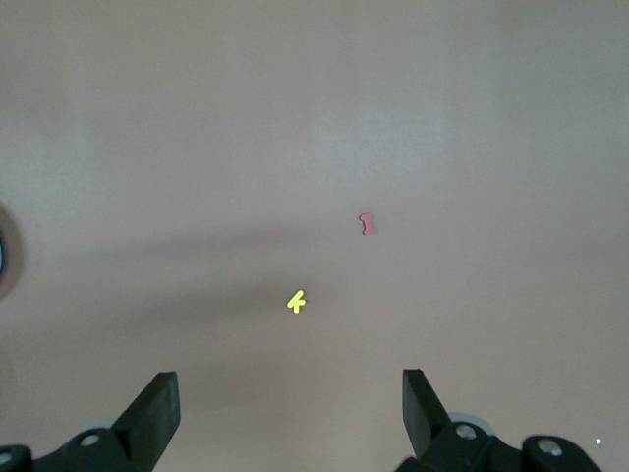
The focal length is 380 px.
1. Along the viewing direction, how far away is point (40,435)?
roughly 627 mm
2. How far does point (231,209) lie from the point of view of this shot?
roughly 580 mm
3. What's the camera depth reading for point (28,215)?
roughly 577 mm
